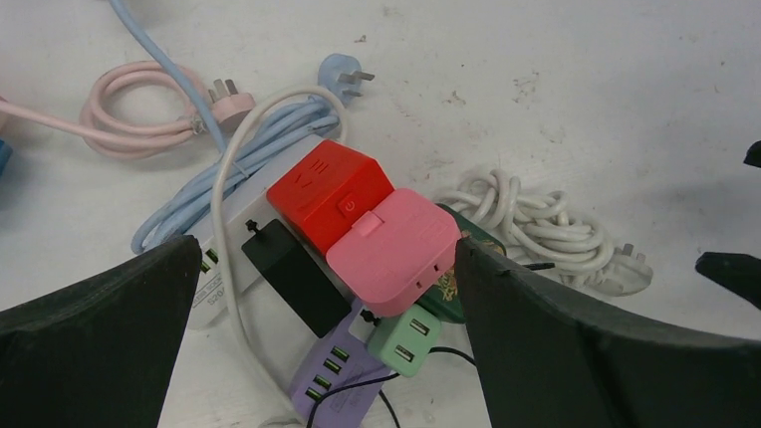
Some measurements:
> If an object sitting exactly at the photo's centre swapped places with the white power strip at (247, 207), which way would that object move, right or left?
left
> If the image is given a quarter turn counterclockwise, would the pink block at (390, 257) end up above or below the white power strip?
above
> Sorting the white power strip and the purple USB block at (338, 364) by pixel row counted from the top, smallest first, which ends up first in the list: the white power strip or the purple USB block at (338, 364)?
the white power strip
